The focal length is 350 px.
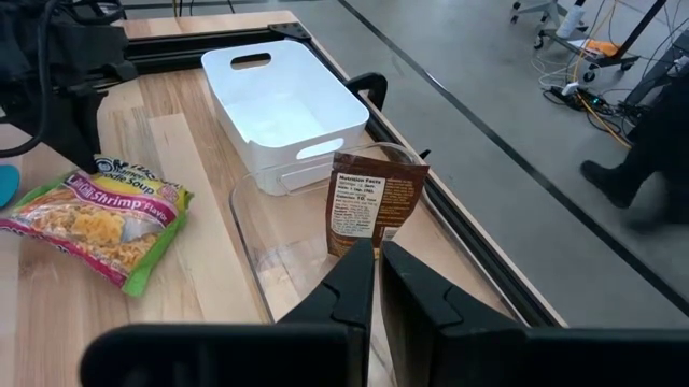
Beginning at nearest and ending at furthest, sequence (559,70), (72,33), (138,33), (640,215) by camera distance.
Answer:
(72,33) < (138,33) < (640,215) < (559,70)

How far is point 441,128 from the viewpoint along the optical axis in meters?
2.067

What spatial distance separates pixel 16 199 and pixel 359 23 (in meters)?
2.977

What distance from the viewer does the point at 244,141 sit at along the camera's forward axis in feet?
1.223

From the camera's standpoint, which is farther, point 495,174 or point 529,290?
point 495,174

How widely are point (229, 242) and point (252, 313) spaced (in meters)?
0.080

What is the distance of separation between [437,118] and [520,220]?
31.48 inches

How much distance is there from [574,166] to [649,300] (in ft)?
2.695

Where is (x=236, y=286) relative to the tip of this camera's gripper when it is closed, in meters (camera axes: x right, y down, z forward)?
(-0.111, 0.067, 0.218)

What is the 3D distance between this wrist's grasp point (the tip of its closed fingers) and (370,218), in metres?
0.202

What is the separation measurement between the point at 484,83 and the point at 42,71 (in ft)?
8.739

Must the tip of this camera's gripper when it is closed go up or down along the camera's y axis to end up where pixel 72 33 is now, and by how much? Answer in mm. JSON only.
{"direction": "up", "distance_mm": 147}

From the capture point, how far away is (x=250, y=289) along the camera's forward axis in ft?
1.072

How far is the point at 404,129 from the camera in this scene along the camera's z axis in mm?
2011

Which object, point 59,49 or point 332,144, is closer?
point 59,49

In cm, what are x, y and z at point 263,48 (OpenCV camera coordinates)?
(-11.0, -20.0, 47.6)

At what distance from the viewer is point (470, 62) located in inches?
105.90

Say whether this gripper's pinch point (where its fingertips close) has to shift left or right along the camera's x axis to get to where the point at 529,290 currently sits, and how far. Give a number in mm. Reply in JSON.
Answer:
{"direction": "right", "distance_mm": 176}

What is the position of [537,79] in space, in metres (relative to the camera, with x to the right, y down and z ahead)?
(1.491, -0.895, 2.675)

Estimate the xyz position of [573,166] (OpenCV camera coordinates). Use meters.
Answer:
(1.322, -0.168, 2.004)

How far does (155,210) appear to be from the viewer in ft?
1.053

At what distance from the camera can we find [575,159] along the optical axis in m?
2.047

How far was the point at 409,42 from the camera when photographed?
2795 mm

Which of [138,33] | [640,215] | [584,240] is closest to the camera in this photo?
[138,33]

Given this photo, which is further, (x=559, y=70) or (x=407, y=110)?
(x=559, y=70)

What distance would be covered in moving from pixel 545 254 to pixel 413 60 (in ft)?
5.516

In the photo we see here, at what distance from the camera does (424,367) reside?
64 millimetres
